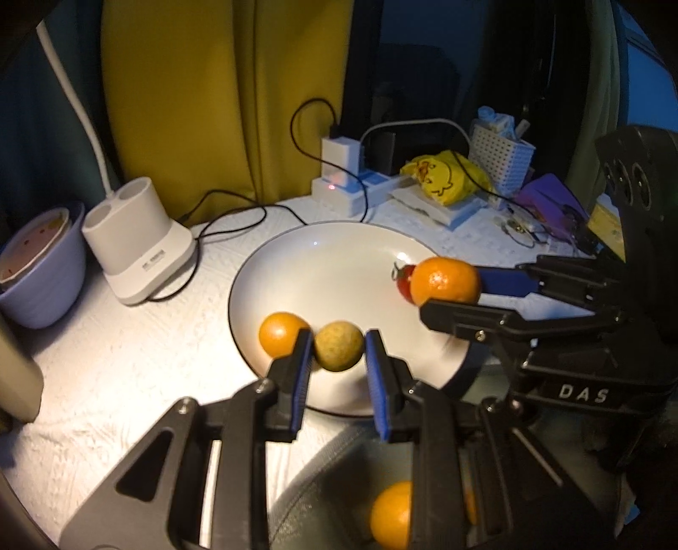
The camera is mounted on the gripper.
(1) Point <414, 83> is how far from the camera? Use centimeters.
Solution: It's 38.8 centimeters away.
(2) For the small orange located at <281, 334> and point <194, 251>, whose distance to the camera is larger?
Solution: Farther: point <194, 251>
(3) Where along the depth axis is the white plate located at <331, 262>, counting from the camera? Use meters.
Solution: Estimated at 0.233 meters.
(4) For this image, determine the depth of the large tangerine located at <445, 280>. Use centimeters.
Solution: The large tangerine located at <445, 280> sits about 14.1 centimeters away.
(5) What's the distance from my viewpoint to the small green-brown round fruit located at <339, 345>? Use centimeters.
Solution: The camera is 11.0 centimeters from the small green-brown round fruit located at <339, 345>.
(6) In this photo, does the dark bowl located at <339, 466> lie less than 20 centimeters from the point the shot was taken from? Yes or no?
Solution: yes
